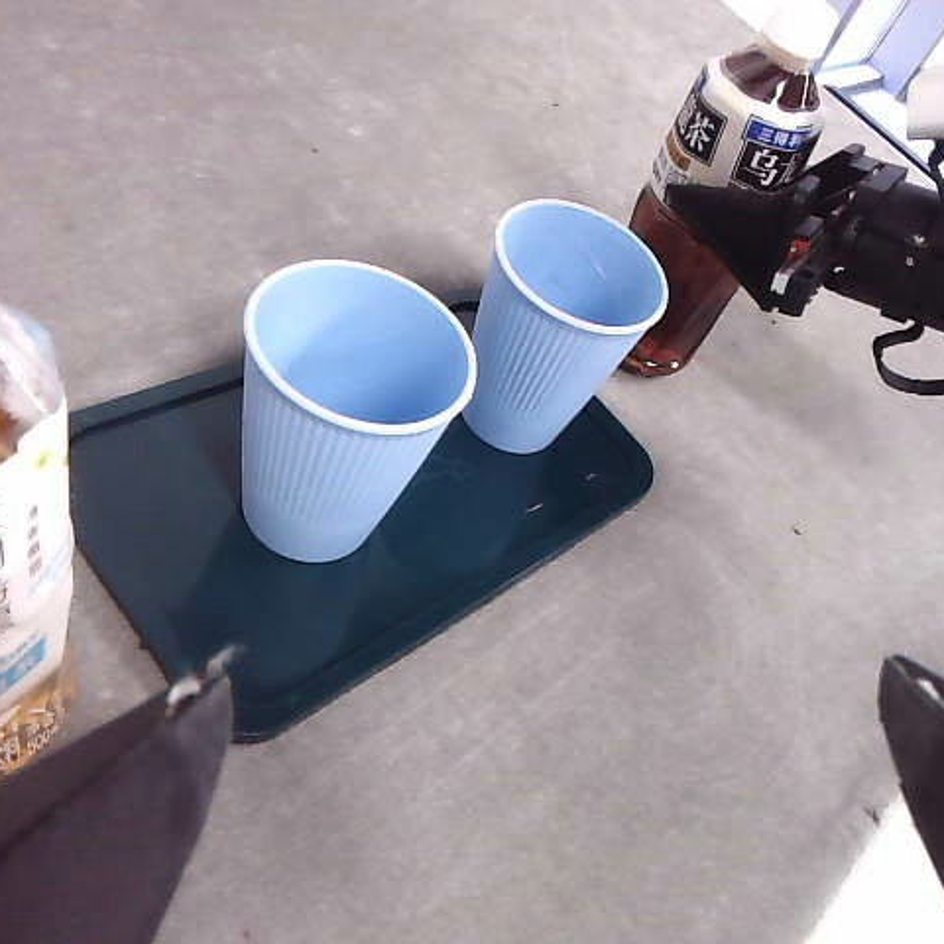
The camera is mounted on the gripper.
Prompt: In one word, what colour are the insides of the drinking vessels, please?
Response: Blue

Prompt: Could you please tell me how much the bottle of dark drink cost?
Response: I'm sorry, but I can't tell the bottle's price from this photo.

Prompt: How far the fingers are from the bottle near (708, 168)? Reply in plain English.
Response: About 0.370 m from the bottle near (708, 168).

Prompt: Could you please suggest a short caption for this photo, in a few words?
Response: Two cups on a tray beside robot grippers

